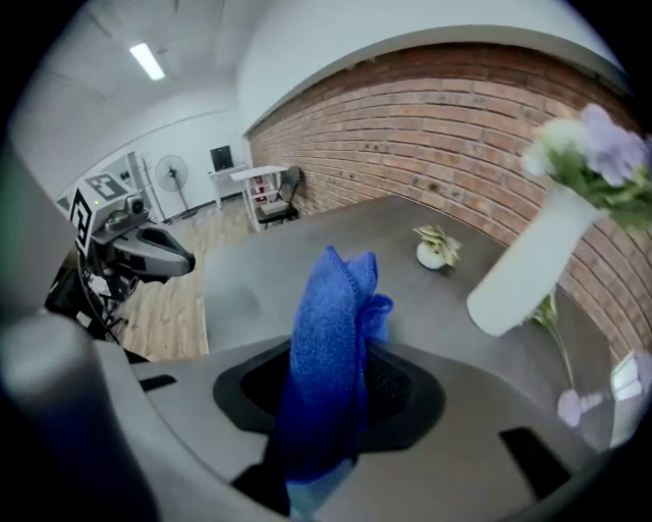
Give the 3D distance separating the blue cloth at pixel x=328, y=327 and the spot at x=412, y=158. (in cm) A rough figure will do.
75 centimetres

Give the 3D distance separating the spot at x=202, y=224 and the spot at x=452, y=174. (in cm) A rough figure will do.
342 centimetres

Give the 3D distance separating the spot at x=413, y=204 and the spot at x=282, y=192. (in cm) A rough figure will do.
148 centimetres

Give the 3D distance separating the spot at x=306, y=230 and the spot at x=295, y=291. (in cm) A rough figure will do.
21 centimetres

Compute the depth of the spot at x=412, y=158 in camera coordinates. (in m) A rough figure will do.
0.54 metres

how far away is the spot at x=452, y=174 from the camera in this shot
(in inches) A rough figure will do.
17 inches

